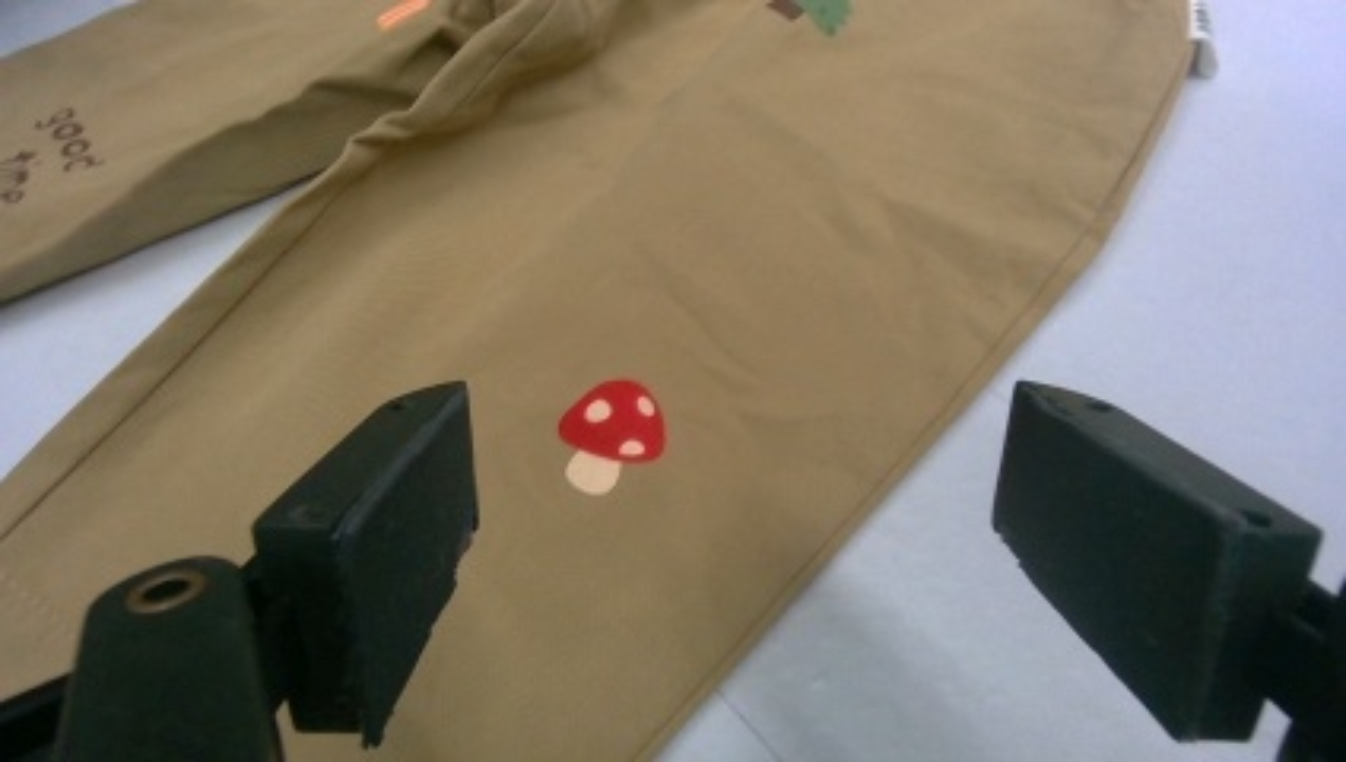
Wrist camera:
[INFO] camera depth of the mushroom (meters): 0.16
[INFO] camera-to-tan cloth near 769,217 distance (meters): 0.19
